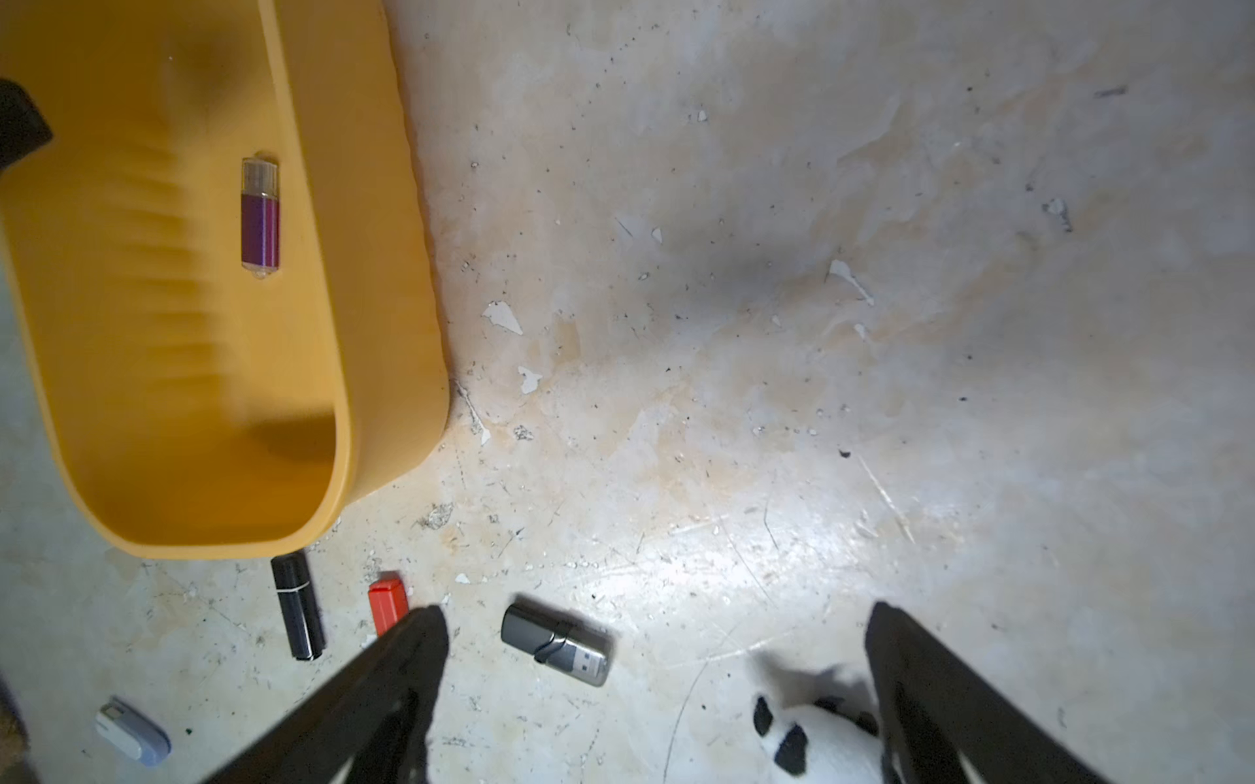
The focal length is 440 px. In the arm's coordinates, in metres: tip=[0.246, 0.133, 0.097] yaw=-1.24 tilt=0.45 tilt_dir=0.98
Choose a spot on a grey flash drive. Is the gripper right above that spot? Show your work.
Grey flash drive: pixel (553, 644)
Spot straight below the gripper: (699, 493)
Gap right in the image ~ -0.064 m
Gap up in the image ~ -0.070 m
Image right, in the arm's axes = (cos(yaw), sin(yaw)) = (cos(-1.24), sin(-1.24)) = (0.325, -0.946)
Image up, in the arm's axes = (-sin(yaw), cos(yaw)) = (0.946, 0.325)
Move = gap right * image right + gap up * image up = -0.064 * (0.325, -0.946) + (-0.070) * (0.946, 0.325) = (-0.087, 0.038) m
Target = tip + move = (0.246, 0.133) + (-0.087, 0.038) = (0.159, 0.171) m
Distance to move = sqrt((-0.087)**2 + 0.038**2) = 0.095 m
Lined up (within 0.02 m)? 0.095 >= 0.02, so no
